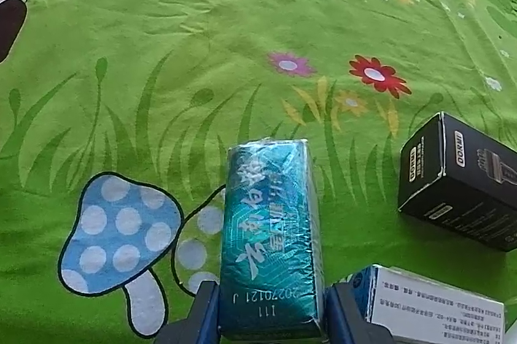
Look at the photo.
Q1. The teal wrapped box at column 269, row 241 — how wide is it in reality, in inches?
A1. 1.1 inches.

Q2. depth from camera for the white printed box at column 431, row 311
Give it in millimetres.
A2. 125 millimetres.

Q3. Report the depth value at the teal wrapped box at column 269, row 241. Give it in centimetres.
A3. 10.9 centimetres.

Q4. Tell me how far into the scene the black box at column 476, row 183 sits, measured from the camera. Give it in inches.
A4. 6.0 inches.

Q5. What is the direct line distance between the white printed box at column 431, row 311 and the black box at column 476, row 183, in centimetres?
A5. 6.5 centimetres.

